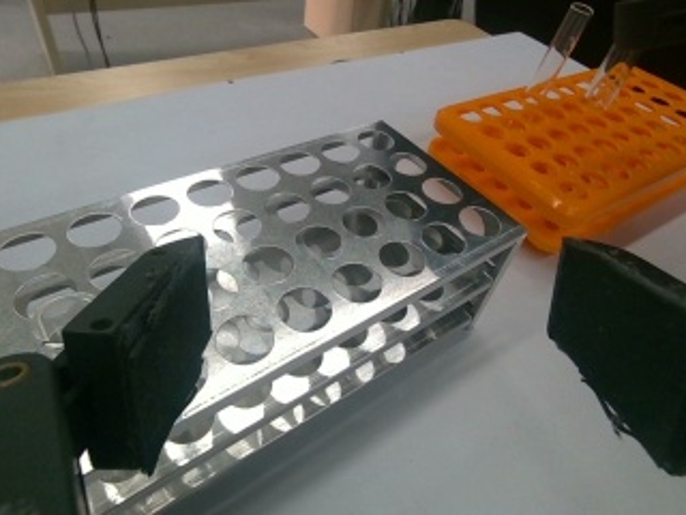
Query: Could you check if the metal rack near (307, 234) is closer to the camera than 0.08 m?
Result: No
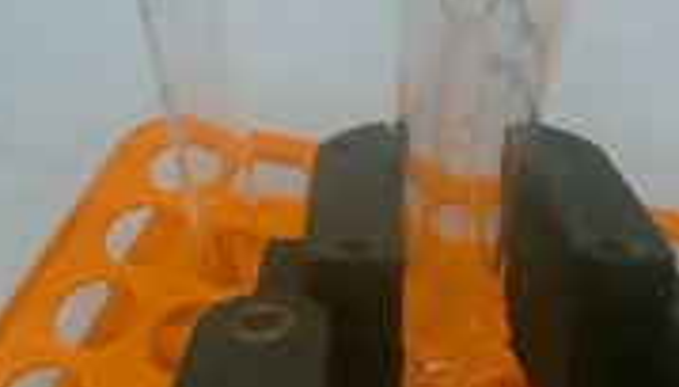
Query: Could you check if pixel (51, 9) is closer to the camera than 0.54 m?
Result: Yes
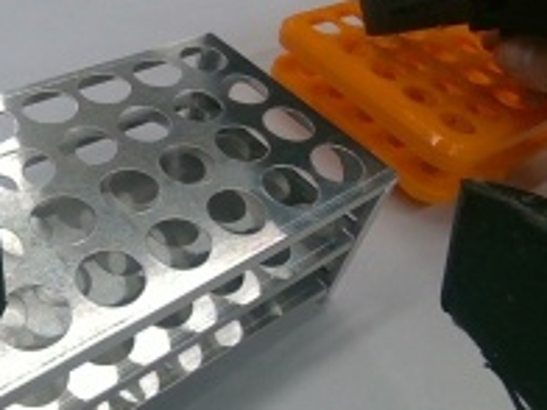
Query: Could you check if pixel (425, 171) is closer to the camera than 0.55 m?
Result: Yes
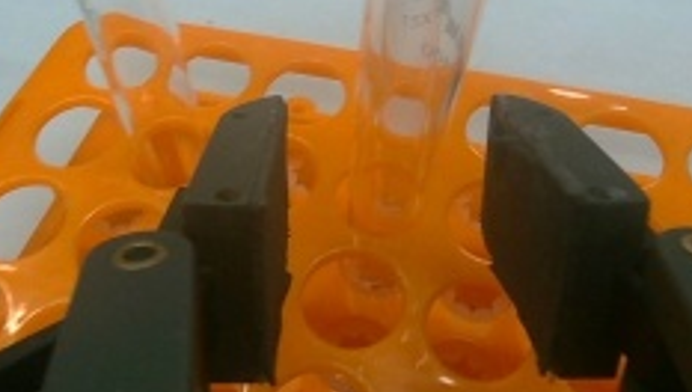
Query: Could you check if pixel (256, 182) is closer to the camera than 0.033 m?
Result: No
